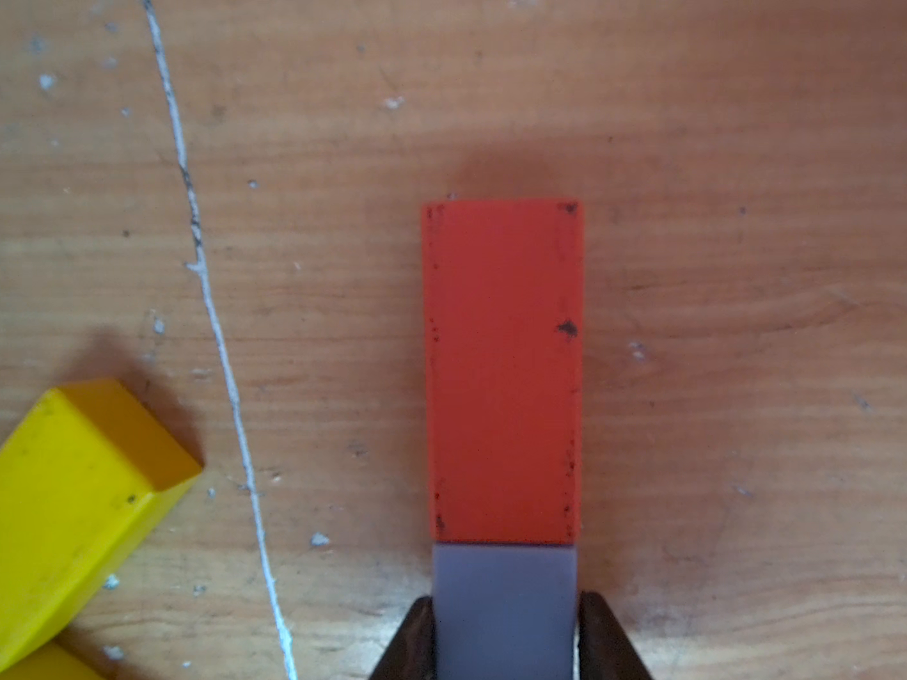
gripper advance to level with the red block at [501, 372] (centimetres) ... 0.7
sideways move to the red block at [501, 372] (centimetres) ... 0.2 to the left
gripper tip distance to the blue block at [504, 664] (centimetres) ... 1.2
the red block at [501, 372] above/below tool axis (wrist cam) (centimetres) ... 5.3 up
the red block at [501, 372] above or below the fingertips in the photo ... above
